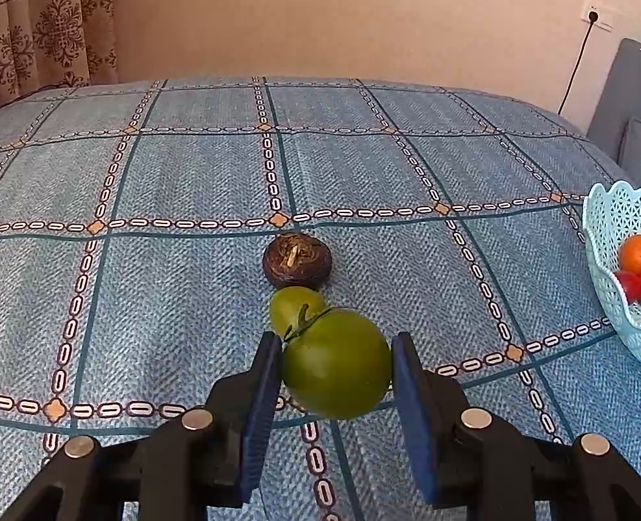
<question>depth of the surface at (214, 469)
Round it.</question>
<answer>Approximately 7 centimeters</answer>
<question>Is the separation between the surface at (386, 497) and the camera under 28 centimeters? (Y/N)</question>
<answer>Y</answer>
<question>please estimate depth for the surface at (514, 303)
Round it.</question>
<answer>Approximately 24 centimeters</answer>
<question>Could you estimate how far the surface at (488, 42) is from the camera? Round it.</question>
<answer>Approximately 104 centimeters</answer>
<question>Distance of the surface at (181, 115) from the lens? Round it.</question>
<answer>Approximately 36 centimeters</answer>
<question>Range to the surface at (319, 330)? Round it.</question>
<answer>Approximately 12 centimeters</answer>
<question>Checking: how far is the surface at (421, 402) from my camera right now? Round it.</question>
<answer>Approximately 8 centimeters</answer>
